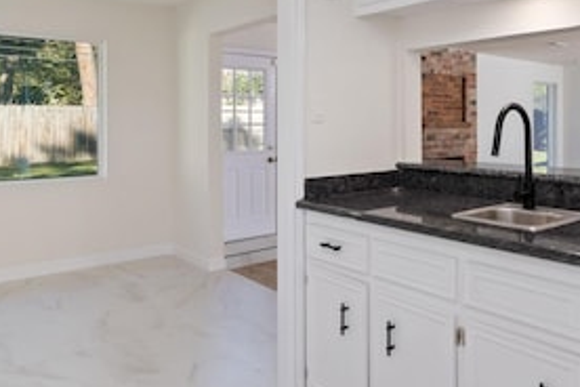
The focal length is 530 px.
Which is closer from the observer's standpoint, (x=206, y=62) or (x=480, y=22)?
(x=480, y=22)

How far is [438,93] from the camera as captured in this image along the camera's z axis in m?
4.53

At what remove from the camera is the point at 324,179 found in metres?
2.65

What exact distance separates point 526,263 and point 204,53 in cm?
410

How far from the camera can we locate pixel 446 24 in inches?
99.3

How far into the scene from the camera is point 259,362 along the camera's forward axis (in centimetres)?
323

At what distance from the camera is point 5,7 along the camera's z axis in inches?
195

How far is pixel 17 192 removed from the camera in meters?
5.24

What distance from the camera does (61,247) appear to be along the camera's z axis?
214 inches

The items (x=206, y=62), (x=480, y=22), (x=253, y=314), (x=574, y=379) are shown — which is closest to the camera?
(x=574, y=379)

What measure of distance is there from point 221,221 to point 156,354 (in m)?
1.88

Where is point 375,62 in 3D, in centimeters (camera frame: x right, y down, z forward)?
(47, -71, 276)

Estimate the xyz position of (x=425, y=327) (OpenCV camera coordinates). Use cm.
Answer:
(50, 47, 193)

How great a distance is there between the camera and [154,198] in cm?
578

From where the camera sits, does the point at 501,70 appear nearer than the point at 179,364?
No

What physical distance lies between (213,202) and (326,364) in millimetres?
2833

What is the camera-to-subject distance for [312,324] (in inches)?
102

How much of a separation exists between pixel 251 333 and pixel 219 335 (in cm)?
19

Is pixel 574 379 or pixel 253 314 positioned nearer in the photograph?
pixel 574 379

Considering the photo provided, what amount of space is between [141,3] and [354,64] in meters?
3.41

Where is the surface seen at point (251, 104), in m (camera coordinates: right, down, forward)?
(-0.37, -1.03, 6.12)

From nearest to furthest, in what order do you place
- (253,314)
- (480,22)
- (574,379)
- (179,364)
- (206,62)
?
(574,379) → (480,22) → (179,364) → (253,314) → (206,62)

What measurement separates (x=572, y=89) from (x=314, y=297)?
4.35 m
